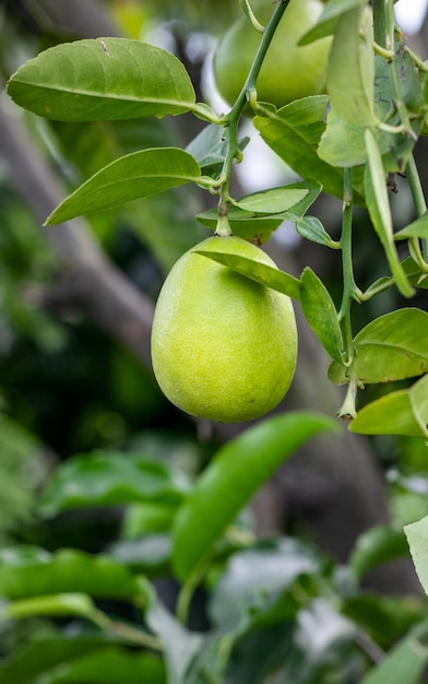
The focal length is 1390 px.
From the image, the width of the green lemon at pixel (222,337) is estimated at 6.2 centimeters.
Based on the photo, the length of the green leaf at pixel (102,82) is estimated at 7.5 centimeters.
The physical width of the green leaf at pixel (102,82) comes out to 3.4 centimeters.
